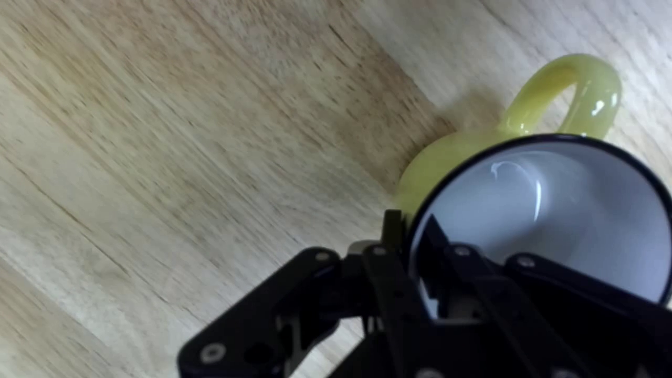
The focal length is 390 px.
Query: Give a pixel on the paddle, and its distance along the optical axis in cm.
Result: I can't tell, because I don't see any paddle.
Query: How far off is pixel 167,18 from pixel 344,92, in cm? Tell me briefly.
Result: My estimate is 10.2 cm.
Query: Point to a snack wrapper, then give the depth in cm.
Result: I can't answer that: there isn't a snack wrapper in the photo.
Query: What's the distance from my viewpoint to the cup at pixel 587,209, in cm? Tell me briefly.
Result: Its depth is about 17.8 cm.
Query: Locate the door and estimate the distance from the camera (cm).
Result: I can't spot any door.
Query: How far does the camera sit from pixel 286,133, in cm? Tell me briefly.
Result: That's 21.6 cm.
